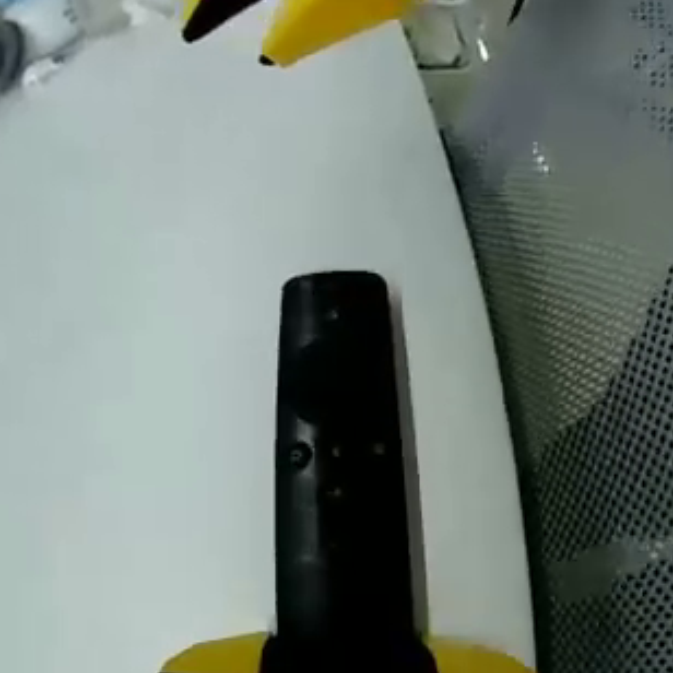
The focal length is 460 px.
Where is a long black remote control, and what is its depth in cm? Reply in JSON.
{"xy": [348, 652], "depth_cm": 9.9}
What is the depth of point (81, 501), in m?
0.14
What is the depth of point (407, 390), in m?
0.16
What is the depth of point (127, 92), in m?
0.26
